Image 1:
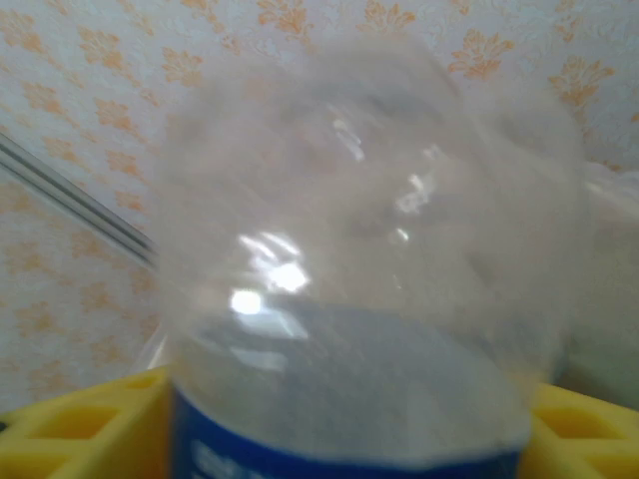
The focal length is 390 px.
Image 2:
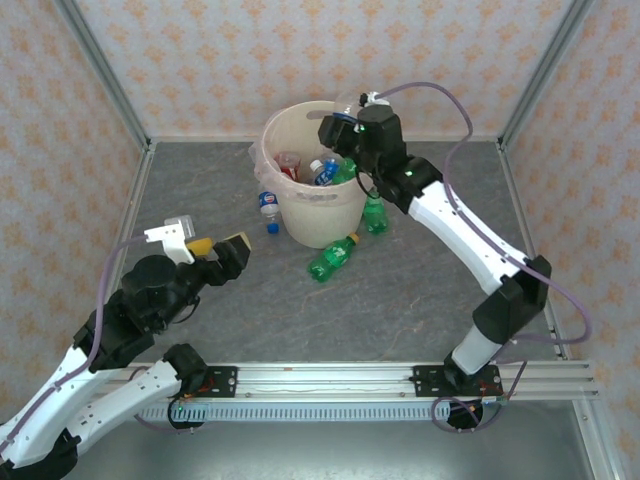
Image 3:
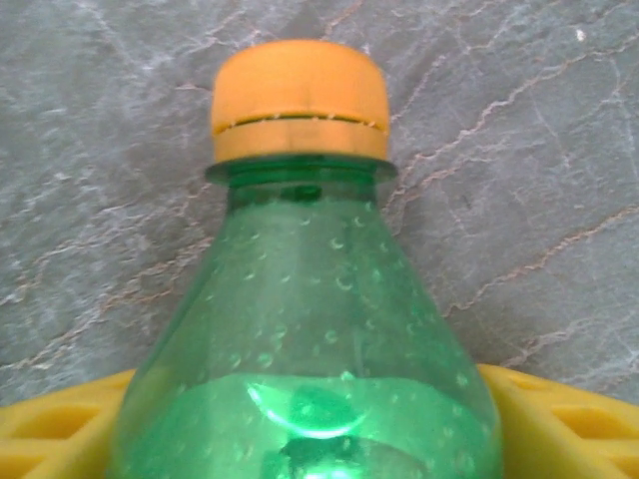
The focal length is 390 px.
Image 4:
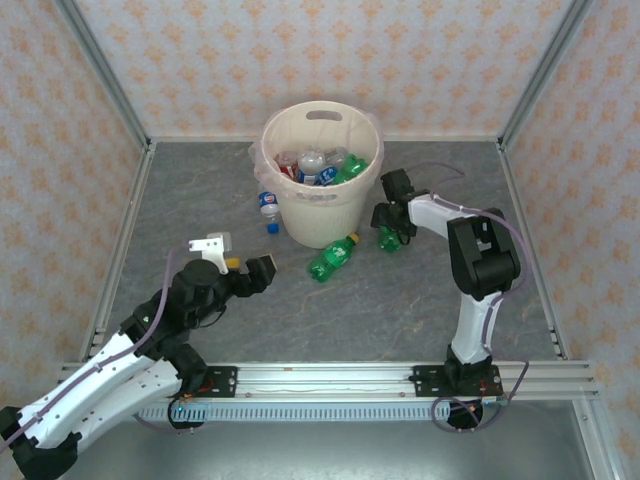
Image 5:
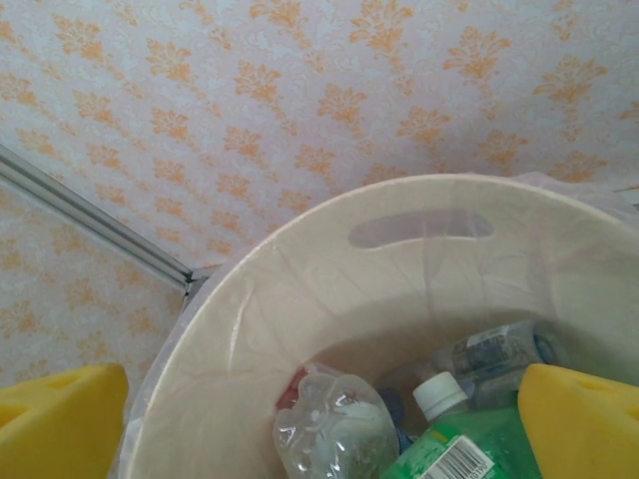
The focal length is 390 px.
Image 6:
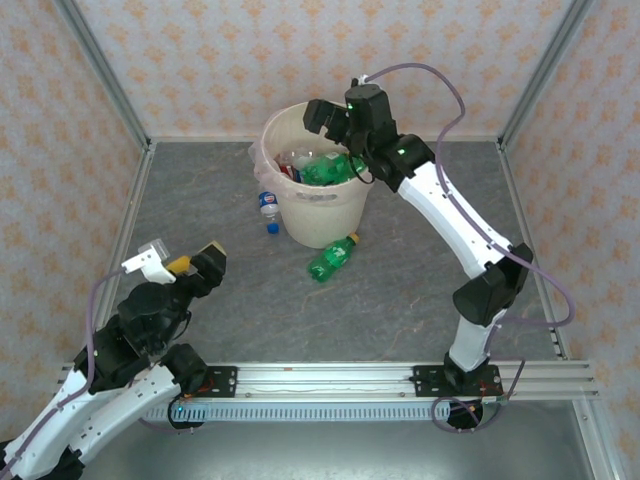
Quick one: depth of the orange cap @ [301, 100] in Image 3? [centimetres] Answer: 6.7 cm
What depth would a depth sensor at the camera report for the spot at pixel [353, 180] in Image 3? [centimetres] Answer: 7.2 cm
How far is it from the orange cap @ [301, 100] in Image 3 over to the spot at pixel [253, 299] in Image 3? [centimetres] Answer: 3.5 cm
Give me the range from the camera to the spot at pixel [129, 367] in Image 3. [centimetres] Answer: 10.1 cm
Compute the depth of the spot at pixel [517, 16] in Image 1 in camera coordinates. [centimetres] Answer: 33.0 cm
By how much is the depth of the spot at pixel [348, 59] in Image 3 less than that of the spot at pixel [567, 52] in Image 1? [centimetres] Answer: 27.3 cm
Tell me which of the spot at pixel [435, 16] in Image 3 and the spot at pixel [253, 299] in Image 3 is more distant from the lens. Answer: the spot at pixel [435, 16] in Image 3
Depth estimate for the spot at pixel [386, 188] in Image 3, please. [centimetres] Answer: 9.3 cm
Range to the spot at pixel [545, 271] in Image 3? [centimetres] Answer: 9.0 cm
